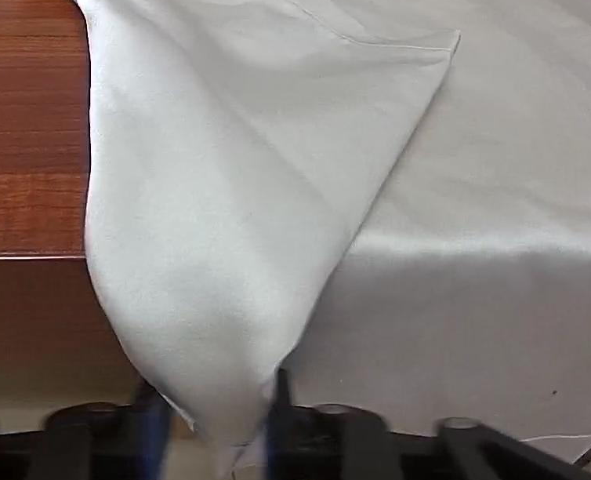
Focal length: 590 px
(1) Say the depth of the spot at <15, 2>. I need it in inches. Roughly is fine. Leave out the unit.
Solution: 8
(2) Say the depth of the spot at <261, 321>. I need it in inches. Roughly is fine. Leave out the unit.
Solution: 5
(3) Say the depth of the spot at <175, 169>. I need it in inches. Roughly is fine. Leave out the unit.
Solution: 6
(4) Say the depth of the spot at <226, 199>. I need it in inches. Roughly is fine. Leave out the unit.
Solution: 6
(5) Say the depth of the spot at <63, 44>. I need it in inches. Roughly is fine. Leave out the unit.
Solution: 7
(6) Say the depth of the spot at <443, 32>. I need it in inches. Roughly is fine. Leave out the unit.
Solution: 11
